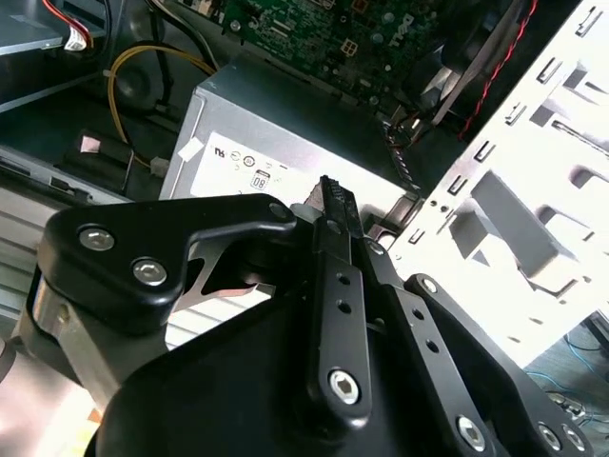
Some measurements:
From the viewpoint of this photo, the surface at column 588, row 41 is 162 mm away.
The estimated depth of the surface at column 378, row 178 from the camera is 217 mm.
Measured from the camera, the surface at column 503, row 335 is 500 mm away.
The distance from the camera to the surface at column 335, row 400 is 61 mm.
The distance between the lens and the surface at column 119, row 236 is 79 mm.
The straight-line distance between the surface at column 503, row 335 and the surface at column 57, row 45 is 570 mm.
